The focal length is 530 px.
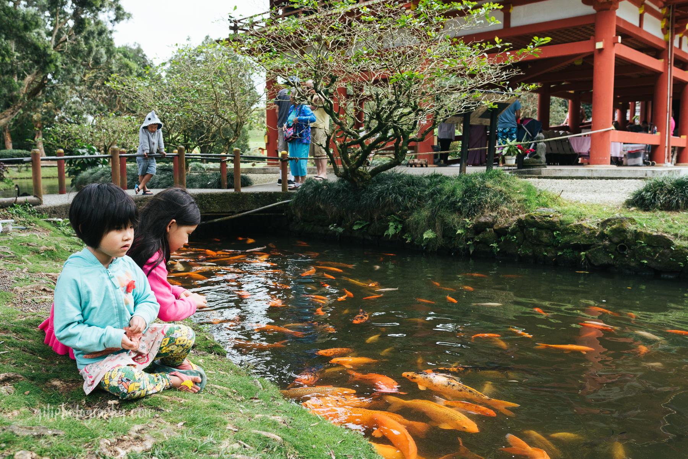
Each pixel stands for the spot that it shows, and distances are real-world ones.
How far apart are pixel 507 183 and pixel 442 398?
650 cm

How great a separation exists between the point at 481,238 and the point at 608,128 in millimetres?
5740

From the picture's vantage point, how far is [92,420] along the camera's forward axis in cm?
220

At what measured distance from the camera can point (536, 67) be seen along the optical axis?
52.0 ft

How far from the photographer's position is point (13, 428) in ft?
6.29

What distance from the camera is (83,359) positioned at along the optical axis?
253cm

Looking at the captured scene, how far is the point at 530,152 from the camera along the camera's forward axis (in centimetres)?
1623

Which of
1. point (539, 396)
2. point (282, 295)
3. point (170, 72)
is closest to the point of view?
point (539, 396)

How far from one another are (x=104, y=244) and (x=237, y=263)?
5953mm

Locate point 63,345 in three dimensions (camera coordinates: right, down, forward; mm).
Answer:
(-1510, 627, 2832)

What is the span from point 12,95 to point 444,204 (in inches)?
1006

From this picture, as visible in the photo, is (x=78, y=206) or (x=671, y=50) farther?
(x=671, y=50)

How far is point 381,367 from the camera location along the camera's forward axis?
4273 mm

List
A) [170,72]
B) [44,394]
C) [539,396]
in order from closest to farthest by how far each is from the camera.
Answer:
1. [44,394]
2. [539,396]
3. [170,72]

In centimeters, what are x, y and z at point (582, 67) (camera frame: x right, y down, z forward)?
(812, -551, 1789)

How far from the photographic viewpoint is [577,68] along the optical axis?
17.9 metres

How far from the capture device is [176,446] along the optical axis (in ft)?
6.77

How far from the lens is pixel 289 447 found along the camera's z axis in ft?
7.77

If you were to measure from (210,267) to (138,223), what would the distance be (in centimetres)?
535

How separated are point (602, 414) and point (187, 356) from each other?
9.11 ft

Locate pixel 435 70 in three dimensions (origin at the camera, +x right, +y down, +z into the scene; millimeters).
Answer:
(1642, -2855, 9430)

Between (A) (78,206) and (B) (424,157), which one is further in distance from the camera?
(B) (424,157)

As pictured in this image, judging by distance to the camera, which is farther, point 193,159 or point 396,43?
point 193,159
